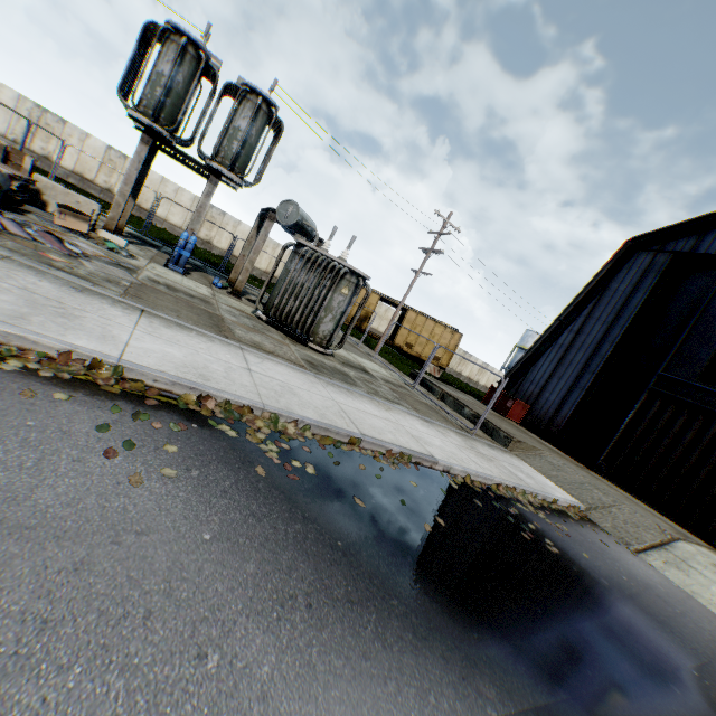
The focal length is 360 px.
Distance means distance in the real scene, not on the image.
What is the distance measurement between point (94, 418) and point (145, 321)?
122 inches

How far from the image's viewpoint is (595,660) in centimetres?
386

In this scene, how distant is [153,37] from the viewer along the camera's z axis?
37.6ft

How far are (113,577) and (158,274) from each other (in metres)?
10.00

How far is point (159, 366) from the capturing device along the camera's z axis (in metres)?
4.68

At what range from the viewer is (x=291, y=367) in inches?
320

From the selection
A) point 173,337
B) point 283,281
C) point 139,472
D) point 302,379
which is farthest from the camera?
point 283,281

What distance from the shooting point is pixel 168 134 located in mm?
11305

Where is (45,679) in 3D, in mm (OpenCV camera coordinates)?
(-1389, 1429, 1591)

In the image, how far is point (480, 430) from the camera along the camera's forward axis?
14023 mm

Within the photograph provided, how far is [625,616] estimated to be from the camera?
5.28 metres

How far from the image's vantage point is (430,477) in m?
6.63

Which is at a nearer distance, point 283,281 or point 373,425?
point 373,425

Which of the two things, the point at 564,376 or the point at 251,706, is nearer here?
the point at 251,706

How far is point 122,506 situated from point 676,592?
35.3 ft

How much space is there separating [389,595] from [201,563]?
1672 mm

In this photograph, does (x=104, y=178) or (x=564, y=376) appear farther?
(x=104, y=178)

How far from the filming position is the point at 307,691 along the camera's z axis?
6.87 feet

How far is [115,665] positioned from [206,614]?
52cm

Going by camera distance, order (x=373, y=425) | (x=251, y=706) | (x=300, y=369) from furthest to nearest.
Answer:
(x=300, y=369)
(x=373, y=425)
(x=251, y=706)

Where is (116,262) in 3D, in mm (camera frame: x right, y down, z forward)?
(-6140, -2436, 9117)

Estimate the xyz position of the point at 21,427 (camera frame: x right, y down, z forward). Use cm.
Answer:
(-267, 56, 285)

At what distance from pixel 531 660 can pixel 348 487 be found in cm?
247
